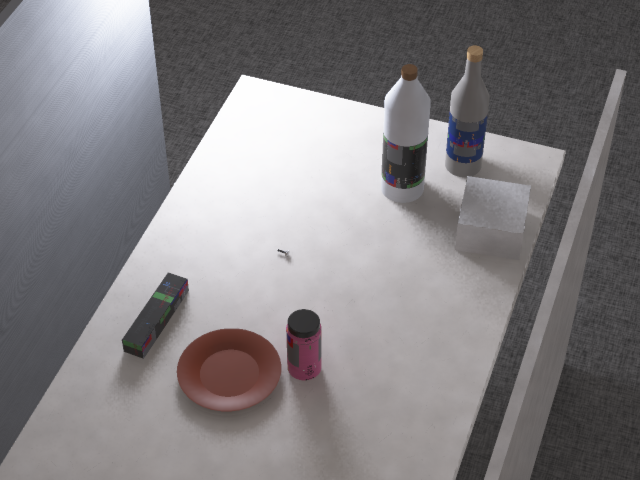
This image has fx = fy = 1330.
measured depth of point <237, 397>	2.4m
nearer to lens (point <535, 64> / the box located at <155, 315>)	The box located at <155, 315>
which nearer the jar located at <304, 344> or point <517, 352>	The jar located at <304, 344>
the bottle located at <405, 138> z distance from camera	2.6m
